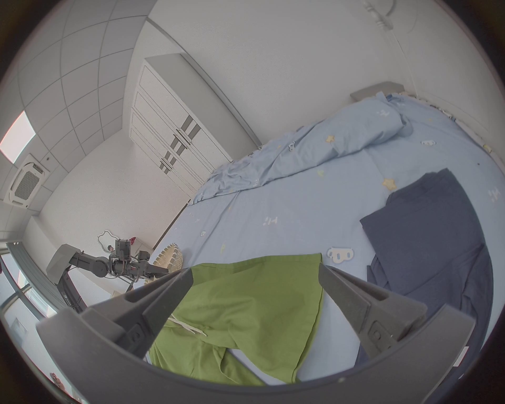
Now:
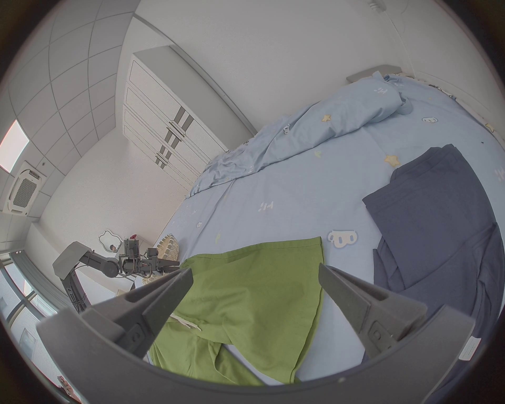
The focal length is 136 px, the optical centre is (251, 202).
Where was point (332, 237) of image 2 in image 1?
[331, 253]
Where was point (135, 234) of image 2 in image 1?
[134, 237]
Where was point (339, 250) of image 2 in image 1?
[337, 265]
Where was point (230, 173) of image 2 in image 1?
[235, 184]
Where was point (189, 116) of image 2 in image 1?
[196, 125]
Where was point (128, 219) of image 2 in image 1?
[128, 221]
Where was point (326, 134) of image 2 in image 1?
[329, 154]
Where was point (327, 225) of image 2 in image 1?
[326, 242]
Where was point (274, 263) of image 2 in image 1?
[278, 275]
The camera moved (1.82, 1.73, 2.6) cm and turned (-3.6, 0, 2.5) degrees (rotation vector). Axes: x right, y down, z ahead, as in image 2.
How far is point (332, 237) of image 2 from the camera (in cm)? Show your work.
Same point in image 1: (331, 253)
Lens distortion: too large to triangulate
Depth by eye: about 21.3 cm
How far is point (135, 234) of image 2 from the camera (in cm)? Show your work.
Same point in image 1: (134, 237)
Lens distortion: too large to triangulate
Depth by eye: about 240.1 cm
